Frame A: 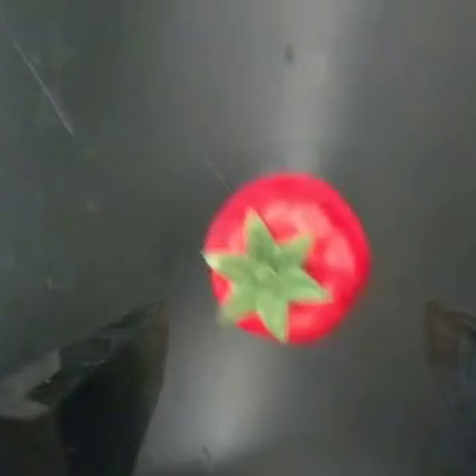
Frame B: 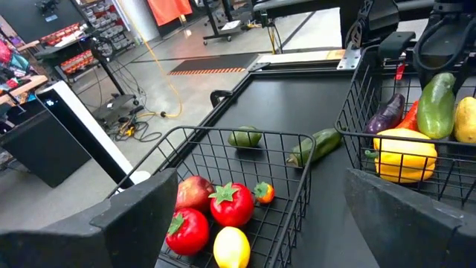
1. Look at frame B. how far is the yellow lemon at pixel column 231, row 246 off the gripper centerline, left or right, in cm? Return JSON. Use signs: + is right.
{"right_cm": -2.2}
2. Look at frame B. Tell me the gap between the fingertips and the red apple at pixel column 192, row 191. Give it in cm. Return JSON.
{"answer_cm": 32.2}
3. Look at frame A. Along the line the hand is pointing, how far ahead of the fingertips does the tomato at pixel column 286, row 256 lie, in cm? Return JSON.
{"answer_cm": 4.6}
